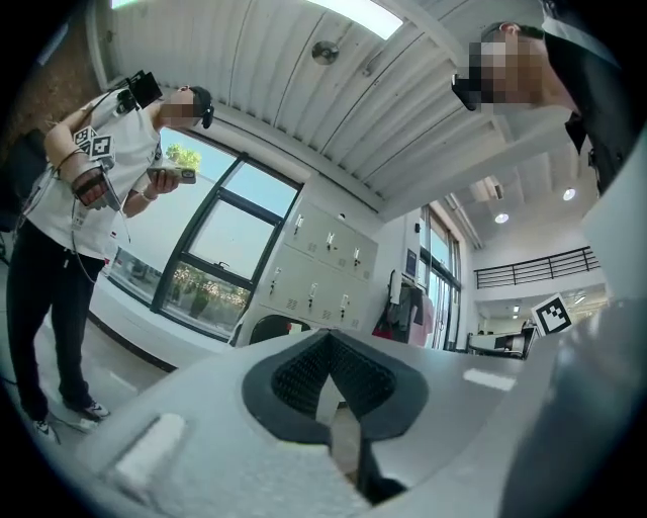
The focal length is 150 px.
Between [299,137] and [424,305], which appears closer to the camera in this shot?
[299,137]

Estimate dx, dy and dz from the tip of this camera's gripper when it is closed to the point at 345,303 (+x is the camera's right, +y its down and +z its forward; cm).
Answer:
(14.1, 35.2, 109.8)

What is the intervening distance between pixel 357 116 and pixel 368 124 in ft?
0.495

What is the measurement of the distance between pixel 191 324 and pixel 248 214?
1.365 metres

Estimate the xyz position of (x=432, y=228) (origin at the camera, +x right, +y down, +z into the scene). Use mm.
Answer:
(3199, -768, 4098)

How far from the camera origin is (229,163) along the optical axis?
1.702m

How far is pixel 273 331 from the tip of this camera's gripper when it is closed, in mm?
917

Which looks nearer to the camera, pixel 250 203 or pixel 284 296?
pixel 284 296

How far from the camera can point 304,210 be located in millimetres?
1196

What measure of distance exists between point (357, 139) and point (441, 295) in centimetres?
428.5

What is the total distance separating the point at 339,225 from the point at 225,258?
1.260 meters

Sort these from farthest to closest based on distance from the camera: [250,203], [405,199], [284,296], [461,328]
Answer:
[461,328]
[405,199]
[250,203]
[284,296]

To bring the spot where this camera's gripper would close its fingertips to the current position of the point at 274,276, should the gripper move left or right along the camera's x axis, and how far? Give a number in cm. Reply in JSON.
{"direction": "left", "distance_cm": 35.6}

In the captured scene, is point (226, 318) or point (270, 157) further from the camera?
point (270, 157)

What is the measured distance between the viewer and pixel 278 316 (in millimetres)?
918

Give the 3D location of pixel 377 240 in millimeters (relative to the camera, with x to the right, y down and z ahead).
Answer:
(759, -197, 2224)

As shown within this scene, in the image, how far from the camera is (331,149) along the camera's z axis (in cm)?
178.6

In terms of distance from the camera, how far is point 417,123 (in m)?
1.156

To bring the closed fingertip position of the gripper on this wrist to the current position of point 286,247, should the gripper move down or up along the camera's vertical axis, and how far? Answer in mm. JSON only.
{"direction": "up", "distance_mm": 96}

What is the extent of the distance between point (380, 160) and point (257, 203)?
65.68 inches

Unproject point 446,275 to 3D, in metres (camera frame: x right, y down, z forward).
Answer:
(3.475, 0.652, 3.780)

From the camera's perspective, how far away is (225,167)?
5.456 ft

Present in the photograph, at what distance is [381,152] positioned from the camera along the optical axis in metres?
1.623

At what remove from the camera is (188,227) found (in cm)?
127.5

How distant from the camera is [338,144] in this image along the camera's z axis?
1.693 metres

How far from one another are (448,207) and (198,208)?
20.664ft

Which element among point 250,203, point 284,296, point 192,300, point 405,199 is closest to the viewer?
point 284,296
